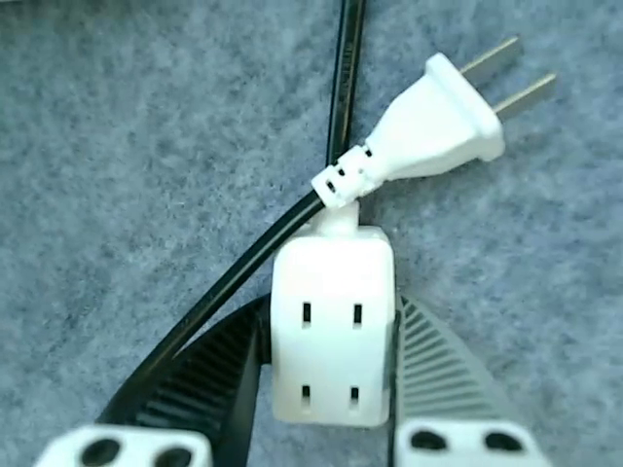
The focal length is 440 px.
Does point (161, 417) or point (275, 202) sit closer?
point (161, 417)

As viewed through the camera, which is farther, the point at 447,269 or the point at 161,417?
the point at 447,269

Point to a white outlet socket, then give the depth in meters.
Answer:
[331,341], 0.103 meters

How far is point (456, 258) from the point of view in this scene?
0.114 metres

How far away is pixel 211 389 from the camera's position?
0.089 meters

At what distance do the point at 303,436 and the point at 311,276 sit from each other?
7.0 cm

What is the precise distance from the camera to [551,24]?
0.093m

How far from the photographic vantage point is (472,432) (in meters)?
0.075

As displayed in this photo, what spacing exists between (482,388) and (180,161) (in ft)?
0.296

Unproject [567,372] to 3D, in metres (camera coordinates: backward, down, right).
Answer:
(-0.120, 0.038, 0.070)

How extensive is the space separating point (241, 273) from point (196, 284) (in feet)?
0.093

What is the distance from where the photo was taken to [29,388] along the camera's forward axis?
0.521 ft

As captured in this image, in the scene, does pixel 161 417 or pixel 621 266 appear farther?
pixel 621 266

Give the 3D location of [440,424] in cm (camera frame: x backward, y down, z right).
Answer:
(-7.7, 3.3, 2.3)

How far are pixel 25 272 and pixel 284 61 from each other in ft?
0.350

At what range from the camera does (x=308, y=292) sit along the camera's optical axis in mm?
102

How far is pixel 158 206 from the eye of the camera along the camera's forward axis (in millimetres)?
124

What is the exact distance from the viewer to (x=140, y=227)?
12.7 centimetres

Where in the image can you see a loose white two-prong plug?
[433, 122]
